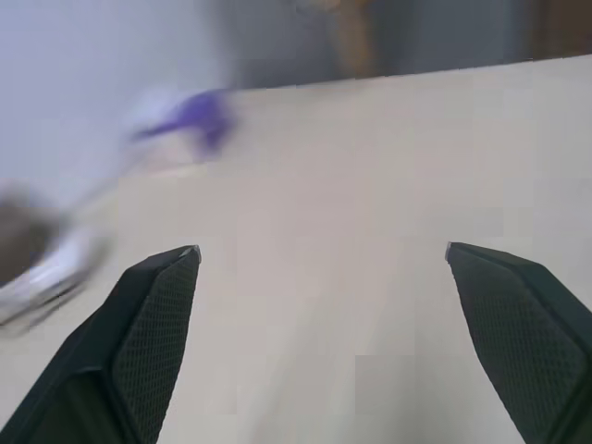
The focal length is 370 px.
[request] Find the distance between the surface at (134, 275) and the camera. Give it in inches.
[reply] ~3.0 inches
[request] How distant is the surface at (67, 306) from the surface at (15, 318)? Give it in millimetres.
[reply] ~59 millimetres
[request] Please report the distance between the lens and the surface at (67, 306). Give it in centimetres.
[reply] ~38.5 centimetres
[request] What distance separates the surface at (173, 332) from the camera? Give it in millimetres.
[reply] ~81 millimetres
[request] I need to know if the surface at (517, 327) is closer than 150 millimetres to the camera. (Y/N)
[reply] Y
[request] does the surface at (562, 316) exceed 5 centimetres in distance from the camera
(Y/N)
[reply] Y
